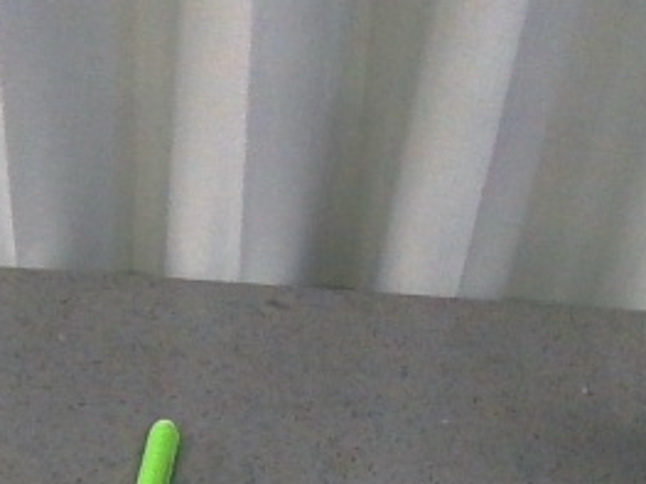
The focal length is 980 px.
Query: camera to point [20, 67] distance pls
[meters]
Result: 0.586 metres
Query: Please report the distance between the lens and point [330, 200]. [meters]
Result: 0.676 metres
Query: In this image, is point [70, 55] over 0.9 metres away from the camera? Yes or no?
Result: No
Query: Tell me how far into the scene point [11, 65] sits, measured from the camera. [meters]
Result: 0.580 metres
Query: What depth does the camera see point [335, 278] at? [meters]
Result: 0.712 metres
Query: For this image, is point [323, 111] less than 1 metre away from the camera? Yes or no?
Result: Yes
